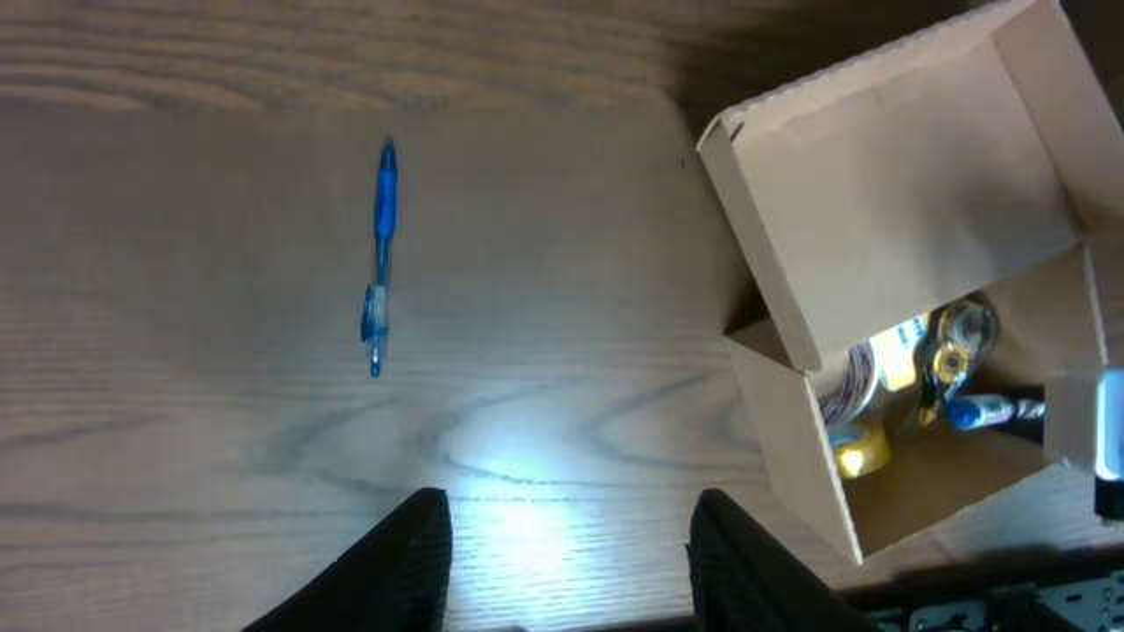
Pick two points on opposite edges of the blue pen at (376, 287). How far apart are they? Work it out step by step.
True size ≈ 14.6 cm
Edge pixels: (370, 374), (387, 140)
Apparent size = √((387 - 370)² + (374 - 140)²) = 235 px
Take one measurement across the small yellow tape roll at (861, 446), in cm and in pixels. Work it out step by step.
True size ≈ 3.5 cm
Edge pixels: (851, 423), (868, 473)
Apparent size = √((868 - 851)² + (473 - 423)²) = 53 px
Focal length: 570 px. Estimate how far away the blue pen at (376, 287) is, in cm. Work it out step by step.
Distance from the camera = focal length × true size / apparent size = 570 × 14.6 / 235 = 35.4 cm
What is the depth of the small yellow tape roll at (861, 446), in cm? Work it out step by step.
Distance from the camera = focal length × true size / apparent size = 570 × 3.5 / 53 = 37.6 cm
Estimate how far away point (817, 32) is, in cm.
37.8
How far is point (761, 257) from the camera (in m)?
0.33
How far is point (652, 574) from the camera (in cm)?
43.1
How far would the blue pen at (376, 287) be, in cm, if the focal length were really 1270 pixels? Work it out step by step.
Distance from the camera = focal length × true size / apparent size = 1270 × 14.6 / 235 = 78.9 cm
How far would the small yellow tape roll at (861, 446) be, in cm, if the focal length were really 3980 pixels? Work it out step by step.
Distance from the camera = focal length × true size / apparent size = 3980 × 3.5 / 53 = 262.8 cm
